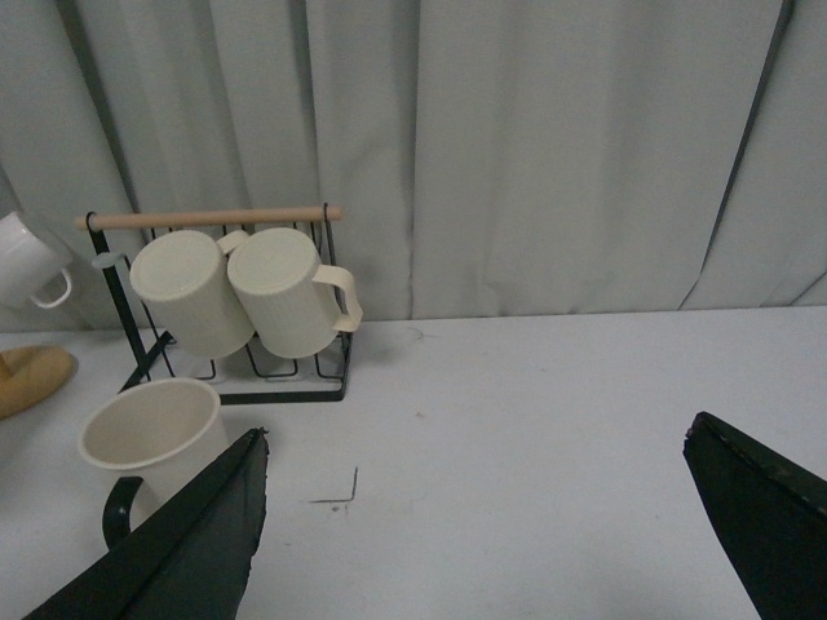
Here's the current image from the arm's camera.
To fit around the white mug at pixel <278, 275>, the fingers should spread 8.4 centimeters.
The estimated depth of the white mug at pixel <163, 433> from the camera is 40.7 centimeters.
